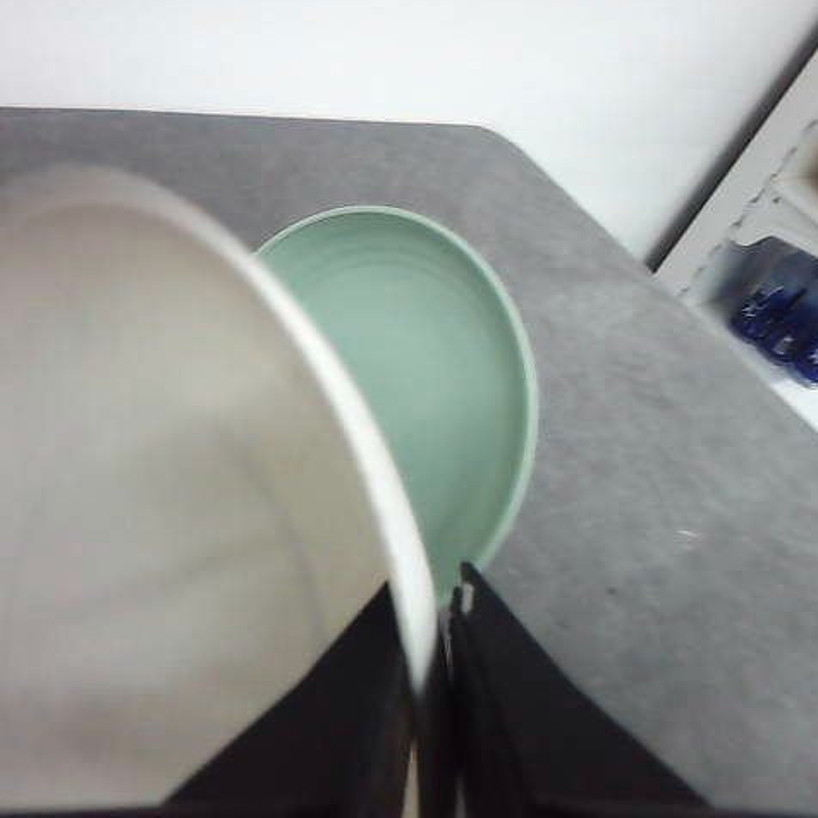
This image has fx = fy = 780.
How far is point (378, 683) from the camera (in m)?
0.088
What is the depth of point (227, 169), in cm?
64.5
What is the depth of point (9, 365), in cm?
19.6
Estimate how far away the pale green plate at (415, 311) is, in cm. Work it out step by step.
Real span ≈ 16.0 cm
Edge pixels: (349, 207), (511, 518)
Span in the image = √((511 - 349)² + (518 - 207)²) = 351 px
Depth = focal length · real span / span in the image = 780 · 16.0 / 351 = 35.6 cm
